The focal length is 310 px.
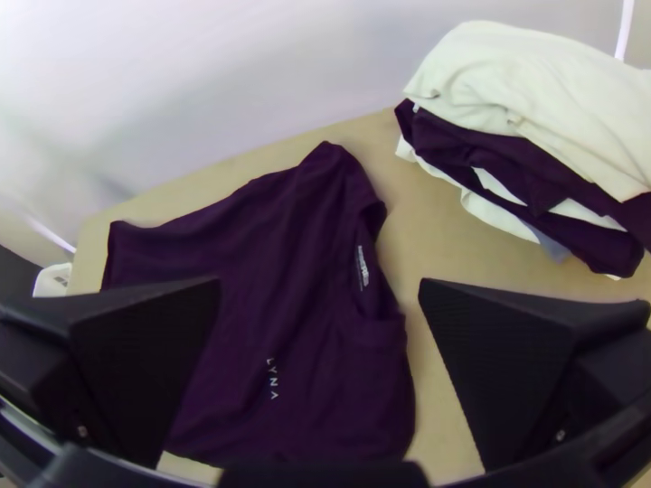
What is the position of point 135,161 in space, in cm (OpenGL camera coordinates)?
(-47.7, 19.3, -65.0)

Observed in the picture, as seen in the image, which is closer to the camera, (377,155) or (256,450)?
(256,450)

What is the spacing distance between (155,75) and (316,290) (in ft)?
1.569

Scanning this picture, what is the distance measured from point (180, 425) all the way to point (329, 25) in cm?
62.9

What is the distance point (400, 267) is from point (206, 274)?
0.288 metres

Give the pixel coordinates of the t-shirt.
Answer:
(253, 263)

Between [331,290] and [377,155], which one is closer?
[331,290]

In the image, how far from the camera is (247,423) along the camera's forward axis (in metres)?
0.328

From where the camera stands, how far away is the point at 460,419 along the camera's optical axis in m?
0.260

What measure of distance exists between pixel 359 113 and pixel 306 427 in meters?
0.539

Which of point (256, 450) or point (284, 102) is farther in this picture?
point (284, 102)

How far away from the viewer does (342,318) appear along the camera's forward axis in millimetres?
348

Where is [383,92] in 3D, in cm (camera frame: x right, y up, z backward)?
(11.0, 28.0, -52.3)

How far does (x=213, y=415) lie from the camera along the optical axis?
1.101ft

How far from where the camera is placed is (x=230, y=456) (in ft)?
1.012

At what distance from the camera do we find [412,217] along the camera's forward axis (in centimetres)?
36.9

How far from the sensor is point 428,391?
0.286 metres

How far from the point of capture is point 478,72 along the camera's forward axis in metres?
0.232
